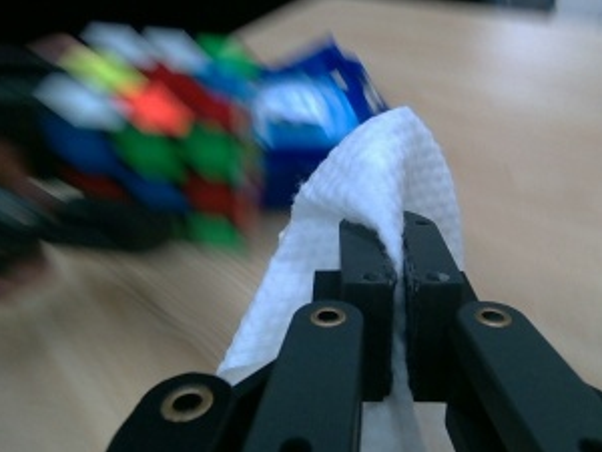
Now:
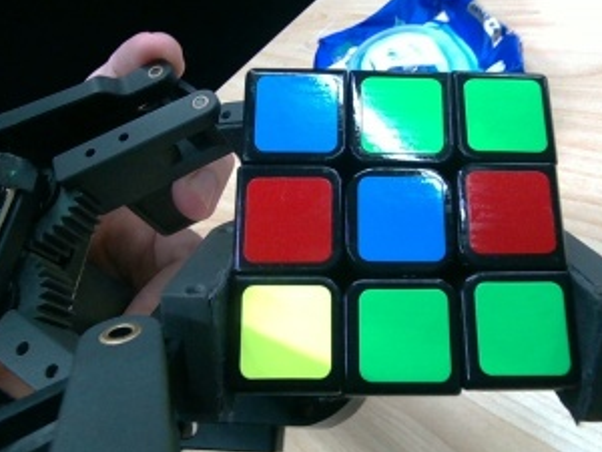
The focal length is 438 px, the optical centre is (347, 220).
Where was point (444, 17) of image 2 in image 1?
[338, 75]
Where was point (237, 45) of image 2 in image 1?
hidden
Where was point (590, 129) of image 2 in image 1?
hidden
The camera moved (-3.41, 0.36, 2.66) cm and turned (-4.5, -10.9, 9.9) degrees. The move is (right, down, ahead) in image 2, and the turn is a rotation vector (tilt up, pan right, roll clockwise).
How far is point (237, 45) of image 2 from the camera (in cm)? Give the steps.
In image 1: hidden, so can't triangulate
Depth by eye ≈ 92.9 cm
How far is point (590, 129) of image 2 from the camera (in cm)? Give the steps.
In image 1: hidden, so can't triangulate
Depth by eye ≈ 24.2 cm
